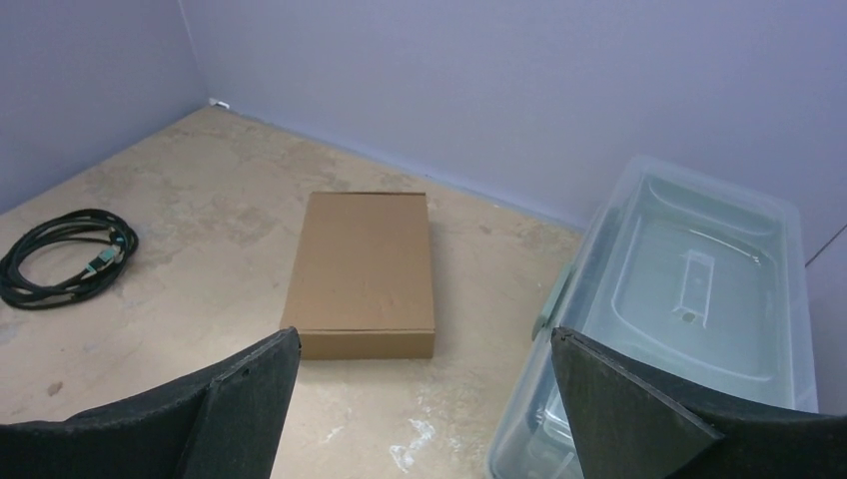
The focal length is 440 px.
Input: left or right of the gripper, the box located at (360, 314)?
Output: Left
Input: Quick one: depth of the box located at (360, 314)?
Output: Around 526 mm
